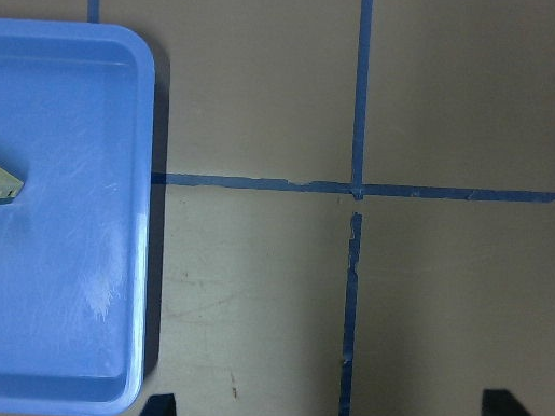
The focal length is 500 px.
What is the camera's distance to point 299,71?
0.447 meters

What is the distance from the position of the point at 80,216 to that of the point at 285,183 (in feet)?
0.610

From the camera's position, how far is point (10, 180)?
43.5cm

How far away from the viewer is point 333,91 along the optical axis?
448mm

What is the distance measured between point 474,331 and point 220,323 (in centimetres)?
23.5

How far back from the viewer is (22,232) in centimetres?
45.3

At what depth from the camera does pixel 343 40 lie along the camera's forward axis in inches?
17.57

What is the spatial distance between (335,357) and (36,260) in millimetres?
287

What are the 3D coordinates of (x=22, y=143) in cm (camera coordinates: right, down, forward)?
(-22.7, -5.7, 45.0)

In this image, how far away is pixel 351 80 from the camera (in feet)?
1.469

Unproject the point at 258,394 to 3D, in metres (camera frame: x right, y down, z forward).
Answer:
(-0.018, 0.174, 0.460)

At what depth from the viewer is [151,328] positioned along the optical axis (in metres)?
0.457

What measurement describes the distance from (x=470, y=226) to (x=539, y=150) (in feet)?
0.304

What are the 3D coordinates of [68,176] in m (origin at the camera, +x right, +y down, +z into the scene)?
(-0.187, -0.028, 0.451)

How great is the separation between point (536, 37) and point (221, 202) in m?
0.318

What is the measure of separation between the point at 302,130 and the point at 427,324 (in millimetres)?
212

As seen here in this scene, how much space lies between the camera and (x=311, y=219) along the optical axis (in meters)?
0.453

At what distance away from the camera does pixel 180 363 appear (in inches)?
18.05
